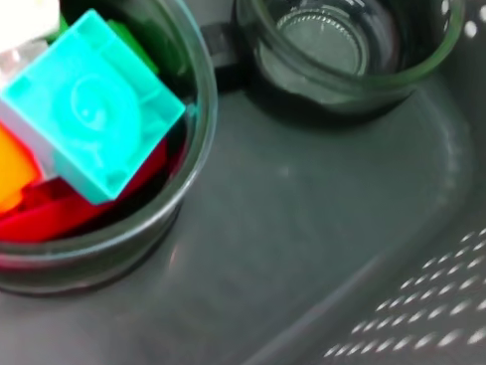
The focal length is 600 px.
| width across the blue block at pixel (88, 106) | 3.3 centimetres |
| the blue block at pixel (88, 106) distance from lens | 13.7 centimetres |
